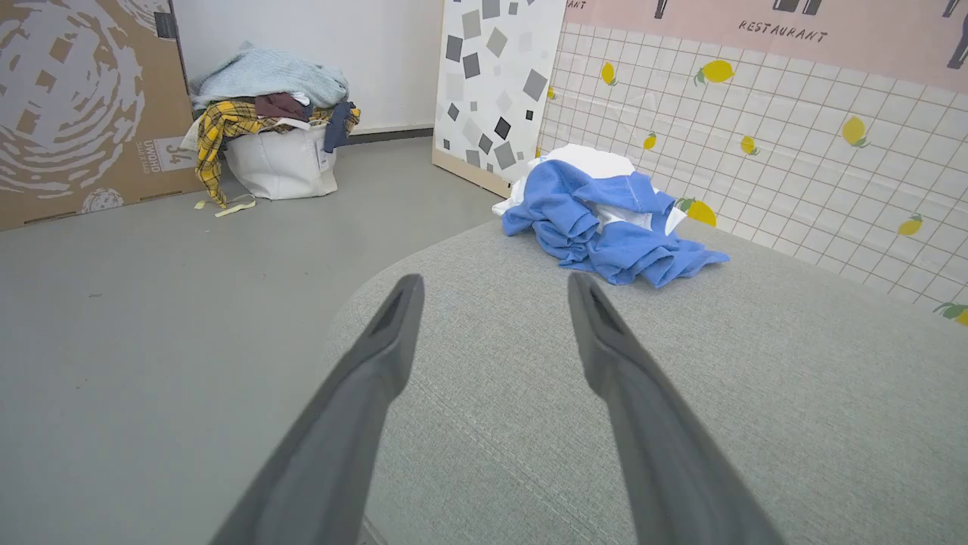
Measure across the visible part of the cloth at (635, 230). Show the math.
Actual size ~ 23.3 cm
Edges: (524, 192), (721, 261)
Apparent size = sqrt((721 - 524)**2 + (261 - 192)**2) = 209 px
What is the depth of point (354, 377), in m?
0.07
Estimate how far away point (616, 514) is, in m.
0.21
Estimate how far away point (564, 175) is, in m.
0.39
